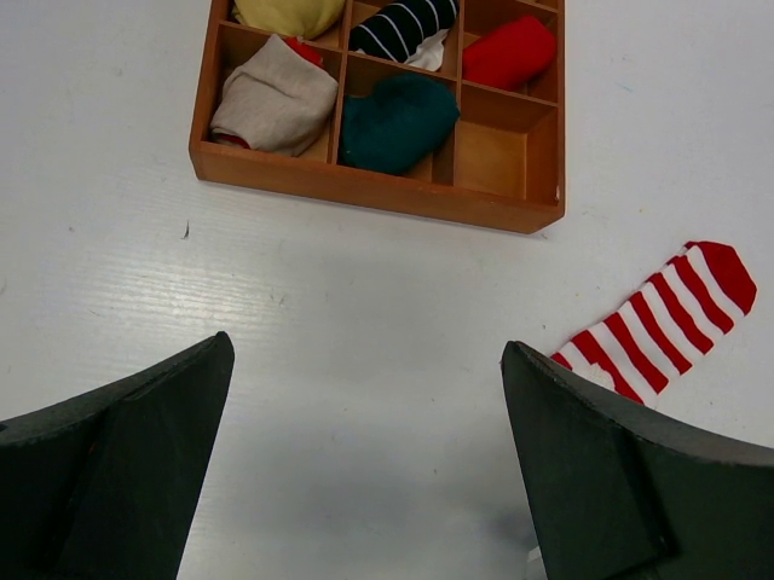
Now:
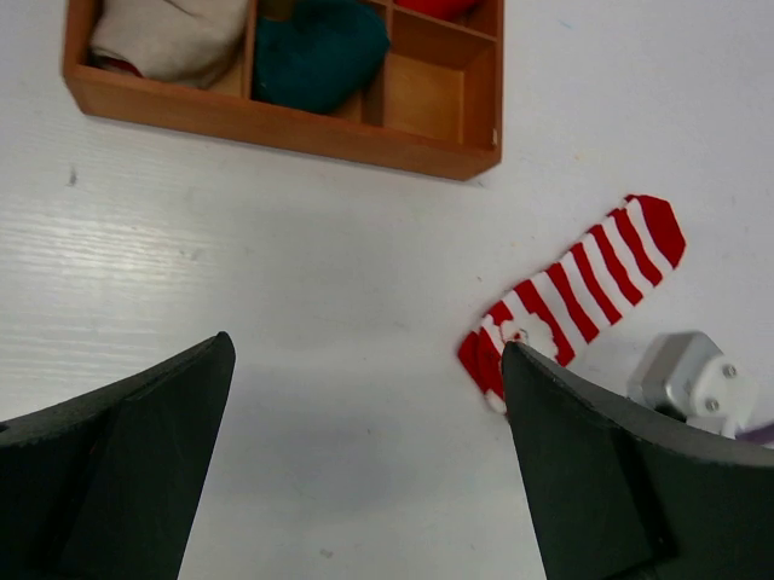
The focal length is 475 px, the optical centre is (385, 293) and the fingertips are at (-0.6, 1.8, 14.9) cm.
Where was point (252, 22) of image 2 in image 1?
[340, 100]
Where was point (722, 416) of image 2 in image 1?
out of view
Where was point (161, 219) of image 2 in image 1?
[256, 267]
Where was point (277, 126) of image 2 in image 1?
[358, 186]
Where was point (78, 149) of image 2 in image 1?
[192, 208]
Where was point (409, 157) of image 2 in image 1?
[476, 212]
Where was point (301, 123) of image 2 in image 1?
[379, 184]
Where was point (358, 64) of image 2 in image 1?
[430, 131]
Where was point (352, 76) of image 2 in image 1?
[424, 142]
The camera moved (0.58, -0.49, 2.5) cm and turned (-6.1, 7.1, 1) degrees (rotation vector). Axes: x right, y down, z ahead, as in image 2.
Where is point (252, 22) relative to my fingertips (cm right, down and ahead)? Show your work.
Same point in image 1: (340, 100)
Lens distortion: small, but the shift is too small to rely on once the turn is undone
Depth by eye ≈ 26.9 cm
Right of the camera ≈ -7.6 cm
Down from the camera ≈ -15.5 cm
Offset = (right, down, depth) - fingertips = (-7.6, -15.5, 26.9) - (-0.6, 1.8, 14.9) = (-7.0, -17.3, 12.0) cm
If I closed now, would that point be between the fingertips? no
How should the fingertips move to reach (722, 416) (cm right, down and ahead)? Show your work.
Same point in image 1: out of view, so can't triangulate
Depth by eye ≈ 20.8 cm
Right of the camera ≈ 15.0 cm
Down from the camera ≈ 5.5 cm
Offset = (right, down, depth) - fingertips = (15.0, 5.5, 20.8) - (-0.6, 1.8, 14.9) = (15.6, 3.7, 5.9) cm
If I closed now, would that point be between the fingertips? no
